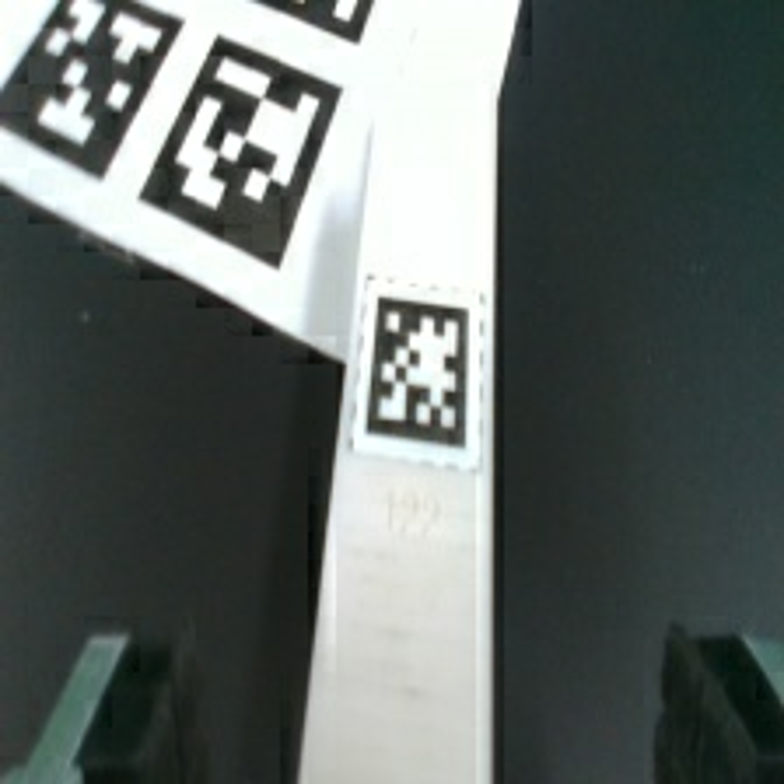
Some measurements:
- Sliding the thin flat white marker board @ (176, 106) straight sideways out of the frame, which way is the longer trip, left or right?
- Right.
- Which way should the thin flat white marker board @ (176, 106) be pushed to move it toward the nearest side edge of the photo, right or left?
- Left.
